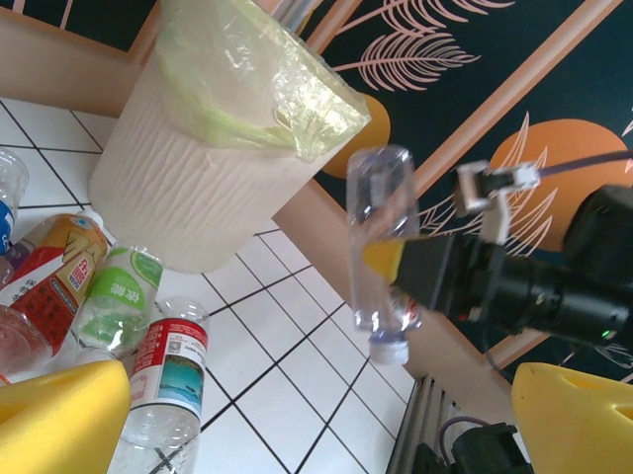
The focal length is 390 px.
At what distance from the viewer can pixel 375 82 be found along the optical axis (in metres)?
0.768

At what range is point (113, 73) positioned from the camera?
24.38 inches

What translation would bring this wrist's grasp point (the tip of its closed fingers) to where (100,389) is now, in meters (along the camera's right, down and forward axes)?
(-0.047, -0.002, -0.011)

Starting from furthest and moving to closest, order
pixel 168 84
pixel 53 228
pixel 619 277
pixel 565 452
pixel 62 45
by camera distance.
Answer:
pixel 62 45
pixel 168 84
pixel 53 228
pixel 619 277
pixel 565 452

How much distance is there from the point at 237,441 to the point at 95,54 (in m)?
0.569

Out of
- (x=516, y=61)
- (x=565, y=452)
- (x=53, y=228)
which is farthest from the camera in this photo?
(x=516, y=61)

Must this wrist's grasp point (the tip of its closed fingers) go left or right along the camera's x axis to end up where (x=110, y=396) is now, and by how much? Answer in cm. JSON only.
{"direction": "left", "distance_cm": 4.7}

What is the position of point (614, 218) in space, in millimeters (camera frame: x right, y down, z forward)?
(202, -14, 261)

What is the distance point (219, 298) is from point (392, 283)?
0.302 metres

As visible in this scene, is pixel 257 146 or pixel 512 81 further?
pixel 512 81

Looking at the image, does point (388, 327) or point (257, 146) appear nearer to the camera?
point (388, 327)

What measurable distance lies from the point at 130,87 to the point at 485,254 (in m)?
0.638

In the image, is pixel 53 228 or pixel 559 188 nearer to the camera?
pixel 53 228

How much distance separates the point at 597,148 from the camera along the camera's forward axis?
0.646 m

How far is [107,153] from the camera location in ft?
1.531

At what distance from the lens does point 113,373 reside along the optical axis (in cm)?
8.7

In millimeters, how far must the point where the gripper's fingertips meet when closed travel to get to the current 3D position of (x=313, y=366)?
491

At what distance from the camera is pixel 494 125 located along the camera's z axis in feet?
2.295

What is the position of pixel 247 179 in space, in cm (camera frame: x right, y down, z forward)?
(-7.3, -6.6, 42.8)

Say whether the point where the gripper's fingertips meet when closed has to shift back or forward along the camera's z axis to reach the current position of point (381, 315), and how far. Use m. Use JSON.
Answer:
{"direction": "forward", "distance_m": 0.228}

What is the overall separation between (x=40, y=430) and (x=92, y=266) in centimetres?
32.5

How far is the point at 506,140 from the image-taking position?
69.5cm

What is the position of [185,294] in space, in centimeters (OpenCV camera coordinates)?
(-16.2, 7.0, 48.9)

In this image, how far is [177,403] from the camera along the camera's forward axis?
1.007 ft

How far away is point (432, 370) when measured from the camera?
31.58 inches

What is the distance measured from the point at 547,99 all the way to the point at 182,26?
1.989 feet

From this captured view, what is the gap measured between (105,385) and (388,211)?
26.8 cm
